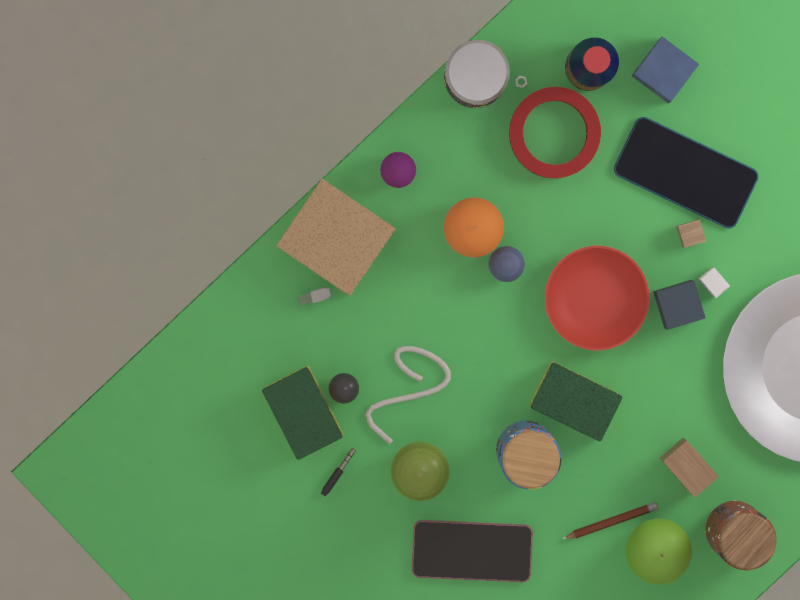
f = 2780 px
Question: How far is the block at (713, 282) from me, looking through this camera?
[A] 1821 cm [B] 328 cm [C] 581 cm [D] 1029 cm
Answer: B

Question: Tell me the distance from the camera to the plug at (315, 296).
[A] 179 cm [B] 329 cm
Answer: B

Question: From this vantage point, how far off is the cube at (679, 304)?
[A] 326 cm [B] 645 cm
Answer: A

Question: Camera distance of the jar at (528, 455)?
[A] 316 cm [B] 219 cm
Answer: A

Question: Estimate depth: the spot at pixel (504, 529).
[A] 330 cm [B] 587 cm
Answer: A

Question: how far away is the spot at pixel (57, 280) from the camera in this shot
[A] 424 cm [B] 1090 cm [C] 680 cm
Answer: A

Question: I want to know how far the spot at pixel (511, 563) is from the camera.
[A] 616 cm [B] 330 cm [C] 177 cm
Answer: B

Question: How much farther into the scene does the spot at pixel (452, 41) lie than the spot at pixel (526, 485)?
[A] 107 cm [B] 70 cm
Answer: A

